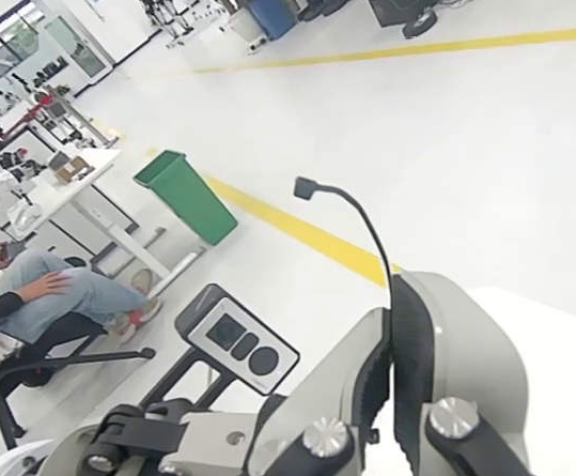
Tell me: the spot at pixel column 47, row 192 or the spot at pixel column 164, row 44, which is nearer the camera? The spot at pixel column 47, row 192.
Please determine whether the spot at pixel column 160, row 357 is closer to the camera than the spot at pixel column 295, row 449. Reply YES or NO. NO
Taking the spot at pixel column 152, row 266 as the reference, how far behind it is the spot at pixel column 80, row 35 in depth? Around 3.72m, I think.
Can you tell how far the spot at pixel column 304, row 52 is from the camera? Somewhere near 4.52m.
Distance, the spot at pixel column 152, row 266 to the spot at pixel column 160, row 357? approx 0.59m
